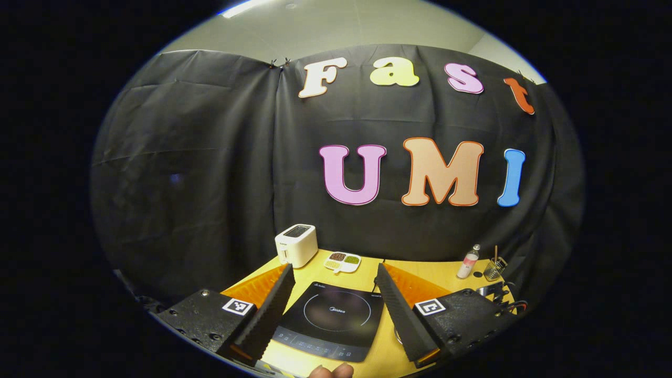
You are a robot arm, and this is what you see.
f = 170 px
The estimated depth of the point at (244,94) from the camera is 0.631 meters.
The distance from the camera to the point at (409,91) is 0.518 meters.
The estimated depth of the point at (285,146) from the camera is 0.770 meters.
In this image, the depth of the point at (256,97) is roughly 0.693 meters.
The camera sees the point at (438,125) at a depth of 0.498 meters.
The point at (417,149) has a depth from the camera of 0.540 meters.
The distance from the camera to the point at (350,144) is 0.642 meters.
